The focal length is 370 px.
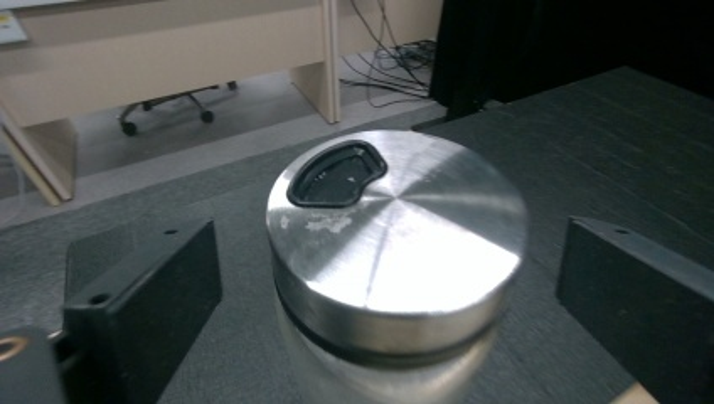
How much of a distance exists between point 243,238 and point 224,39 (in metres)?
1.47

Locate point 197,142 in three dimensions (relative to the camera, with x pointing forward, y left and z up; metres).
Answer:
(2.049, 0.895, 0.339)

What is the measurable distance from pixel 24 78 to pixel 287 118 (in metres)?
1.19

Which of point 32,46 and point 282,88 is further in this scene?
point 282,88

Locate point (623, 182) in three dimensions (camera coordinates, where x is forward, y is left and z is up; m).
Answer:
(0.604, -0.444, 0.033)

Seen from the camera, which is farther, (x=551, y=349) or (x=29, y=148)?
(x=29, y=148)

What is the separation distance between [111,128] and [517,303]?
7.954 ft

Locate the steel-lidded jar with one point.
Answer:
[396,253]

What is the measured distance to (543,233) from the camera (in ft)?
1.72

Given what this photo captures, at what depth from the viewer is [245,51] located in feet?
5.67

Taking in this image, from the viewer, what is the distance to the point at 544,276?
1.543 feet

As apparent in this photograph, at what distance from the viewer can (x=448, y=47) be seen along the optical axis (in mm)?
1620

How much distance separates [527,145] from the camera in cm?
68.1

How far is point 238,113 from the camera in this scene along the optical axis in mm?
2270

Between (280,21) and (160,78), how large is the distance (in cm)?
60.7

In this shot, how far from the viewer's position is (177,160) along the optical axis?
1923 millimetres

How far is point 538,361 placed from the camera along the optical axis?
15.48 inches
